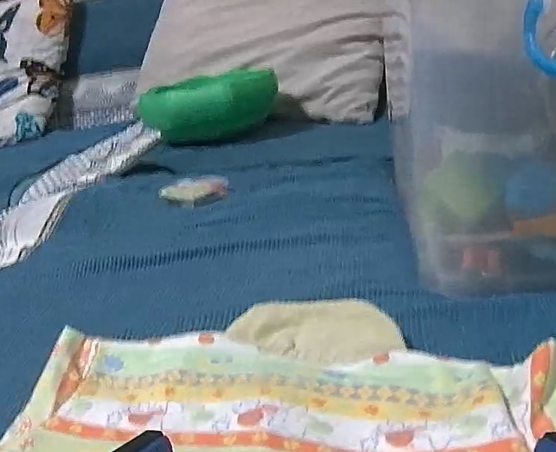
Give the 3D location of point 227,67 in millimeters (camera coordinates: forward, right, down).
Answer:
(1196, -116, -350)

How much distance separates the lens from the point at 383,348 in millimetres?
329

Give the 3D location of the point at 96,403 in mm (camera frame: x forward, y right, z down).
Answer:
(291, -104, 96)

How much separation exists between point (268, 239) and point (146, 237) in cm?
12.8

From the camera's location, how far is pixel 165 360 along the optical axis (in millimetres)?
332

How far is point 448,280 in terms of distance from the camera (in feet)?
1.341

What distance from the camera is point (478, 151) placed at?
1.228 ft

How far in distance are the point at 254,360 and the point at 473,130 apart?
0.706 ft

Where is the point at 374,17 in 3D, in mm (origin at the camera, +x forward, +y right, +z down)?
(1184, 202, -473)

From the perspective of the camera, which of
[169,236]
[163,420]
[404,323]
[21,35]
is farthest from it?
[21,35]

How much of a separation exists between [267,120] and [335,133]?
0.584ft

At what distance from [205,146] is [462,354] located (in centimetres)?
72.7

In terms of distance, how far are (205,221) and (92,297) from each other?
0.543 feet

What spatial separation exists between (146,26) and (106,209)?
0.947m

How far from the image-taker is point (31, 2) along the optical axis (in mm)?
1370

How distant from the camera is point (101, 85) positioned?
1.471 metres

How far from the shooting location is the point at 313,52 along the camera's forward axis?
3.786 ft

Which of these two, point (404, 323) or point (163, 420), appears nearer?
point (163, 420)

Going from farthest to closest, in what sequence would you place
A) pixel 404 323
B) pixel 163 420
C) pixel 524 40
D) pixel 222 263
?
pixel 222 263
pixel 404 323
pixel 524 40
pixel 163 420

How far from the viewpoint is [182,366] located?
1.074ft

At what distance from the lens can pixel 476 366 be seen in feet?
0.942

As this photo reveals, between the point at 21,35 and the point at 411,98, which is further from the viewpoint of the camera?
the point at 21,35

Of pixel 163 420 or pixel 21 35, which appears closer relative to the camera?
pixel 163 420
